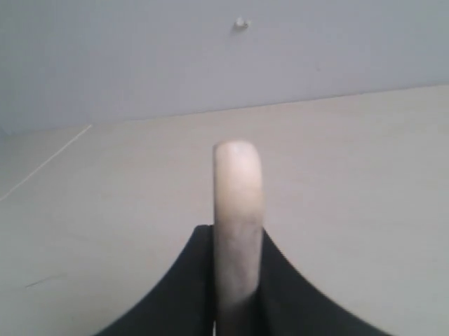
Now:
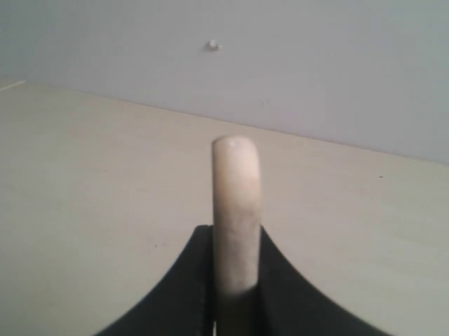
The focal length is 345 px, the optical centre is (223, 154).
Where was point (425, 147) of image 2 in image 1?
out of view
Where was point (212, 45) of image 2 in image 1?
[239, 23]
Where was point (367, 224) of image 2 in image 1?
out of view
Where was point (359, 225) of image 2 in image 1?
out of view
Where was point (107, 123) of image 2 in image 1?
[164, 144]
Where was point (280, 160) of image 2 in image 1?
[357, 130]
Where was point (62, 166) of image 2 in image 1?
[128, 203]
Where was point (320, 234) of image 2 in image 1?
[432, 216]
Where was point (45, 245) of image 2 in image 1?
[120, 295]
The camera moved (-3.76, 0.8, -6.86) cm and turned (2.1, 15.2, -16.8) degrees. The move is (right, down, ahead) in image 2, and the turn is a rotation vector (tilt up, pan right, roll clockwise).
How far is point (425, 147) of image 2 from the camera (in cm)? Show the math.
Match in image 1: out of view, so can't triangulate
Depth ≈ 46.1 cm
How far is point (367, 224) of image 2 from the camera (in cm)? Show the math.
Match in image 1: out of view, so can't triangulate
Depth ≈ 37.2 cm
